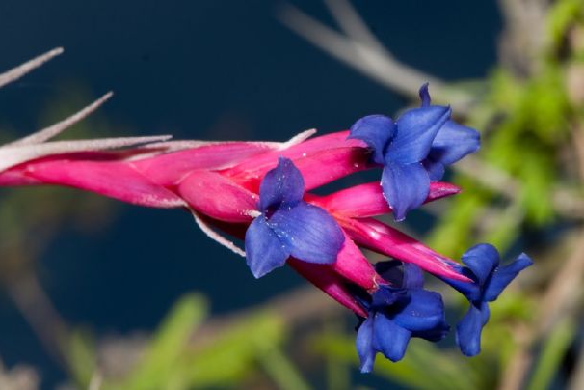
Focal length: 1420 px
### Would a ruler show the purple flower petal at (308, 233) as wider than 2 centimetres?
No

